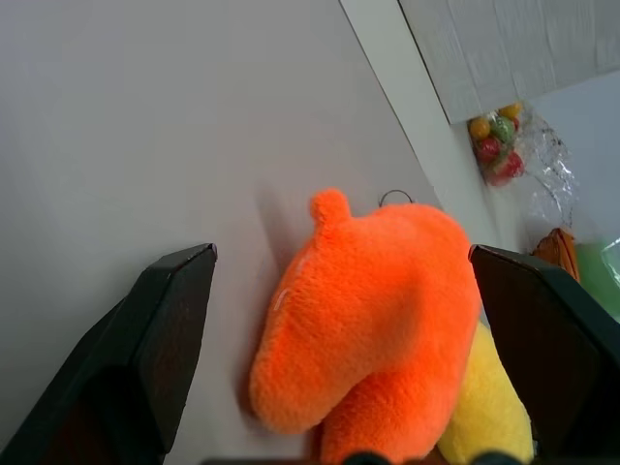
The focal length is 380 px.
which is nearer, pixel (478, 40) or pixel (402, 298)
pixel (402, 298)
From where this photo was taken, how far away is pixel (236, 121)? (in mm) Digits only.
132
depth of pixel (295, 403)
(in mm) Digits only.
104
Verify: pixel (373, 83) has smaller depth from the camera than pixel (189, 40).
No.
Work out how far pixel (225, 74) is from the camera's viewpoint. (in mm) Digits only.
131
